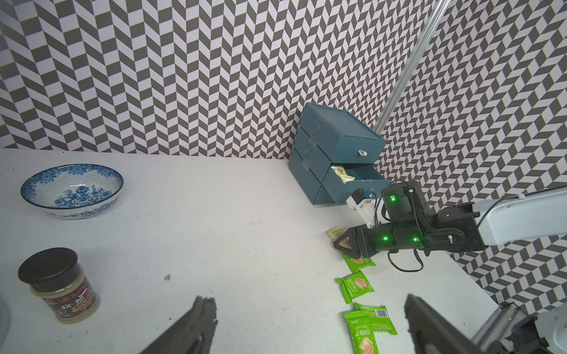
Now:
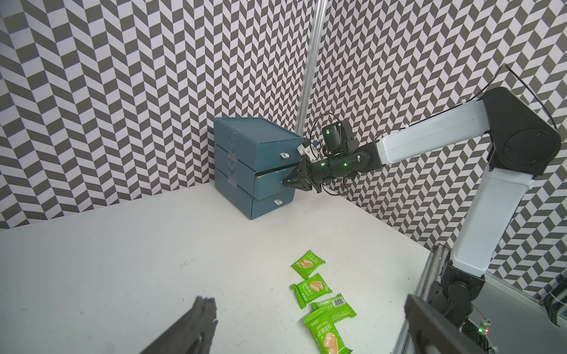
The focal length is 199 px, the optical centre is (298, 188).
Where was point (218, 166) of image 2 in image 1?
[295, 147]
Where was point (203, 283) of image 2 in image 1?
[264, 245]
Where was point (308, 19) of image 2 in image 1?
[423, 17]
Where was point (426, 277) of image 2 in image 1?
[486, 331]
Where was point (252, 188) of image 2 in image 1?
[324, 175]
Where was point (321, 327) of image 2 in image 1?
[360, 328]
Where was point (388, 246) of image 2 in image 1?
[447, 281]
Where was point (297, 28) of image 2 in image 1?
[408, 26]
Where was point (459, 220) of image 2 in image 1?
[552, 285]
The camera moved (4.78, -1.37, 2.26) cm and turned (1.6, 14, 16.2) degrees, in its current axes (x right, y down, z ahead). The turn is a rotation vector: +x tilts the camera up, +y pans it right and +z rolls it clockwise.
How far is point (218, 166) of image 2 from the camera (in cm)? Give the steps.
Match in image 1: (295, 147)
Lens distortion: small
Without the rotation = (295, 147) rotated by (-1.6, -14, -16.2) degrees = (235, 161)
Parallax in x = 235 - 218 = 17 px
Pixels from centre = 235 - 298 = -63 px
Depth = (focal length * move right - pixels from centre * move ahead) / parallax = (199 * 4.78 - (-63) * 2.26) / 17 = (951.22 - (-142.38)) / 17 = 1093.6 / 17 = 64.3 cm
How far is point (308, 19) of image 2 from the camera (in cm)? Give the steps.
Match in image 1: (423, 17)
Lens distortion: small, but non-square pixels can throw off triangulation
Estimated depth ≈ 77.0 cm
